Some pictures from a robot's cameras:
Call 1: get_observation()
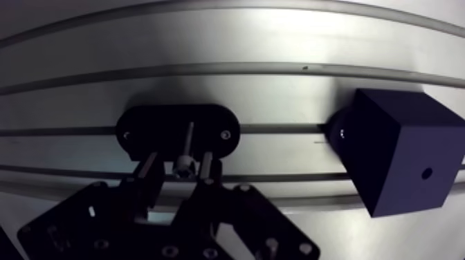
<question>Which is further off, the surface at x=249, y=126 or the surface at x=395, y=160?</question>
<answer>The surface at x=249, y=126</answer>
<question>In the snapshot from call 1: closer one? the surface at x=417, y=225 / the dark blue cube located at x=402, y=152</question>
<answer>The dark blue cube located at x=402, y=152</answer>
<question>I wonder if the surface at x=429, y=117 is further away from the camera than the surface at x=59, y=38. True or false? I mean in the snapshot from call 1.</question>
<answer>False</answer>
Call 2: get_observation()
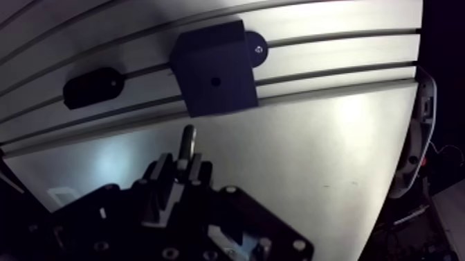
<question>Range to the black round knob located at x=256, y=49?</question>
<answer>11.5 inches</answer>
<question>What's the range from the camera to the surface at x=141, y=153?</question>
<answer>16.2 inches</answer>
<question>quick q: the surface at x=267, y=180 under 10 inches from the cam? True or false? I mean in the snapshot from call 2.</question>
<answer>False</answer>
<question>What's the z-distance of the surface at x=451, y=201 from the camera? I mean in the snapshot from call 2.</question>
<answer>77.7 inches</answer>
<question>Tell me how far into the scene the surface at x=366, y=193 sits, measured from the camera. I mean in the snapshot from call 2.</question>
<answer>18.5 inches</answer>
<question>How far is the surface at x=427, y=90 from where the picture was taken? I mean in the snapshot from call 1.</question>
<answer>7.4 inches</answer>
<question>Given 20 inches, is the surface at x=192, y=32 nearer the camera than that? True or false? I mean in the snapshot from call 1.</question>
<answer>True</answer>
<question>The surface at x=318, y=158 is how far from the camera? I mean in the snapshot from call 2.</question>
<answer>16.1 inches</answer>
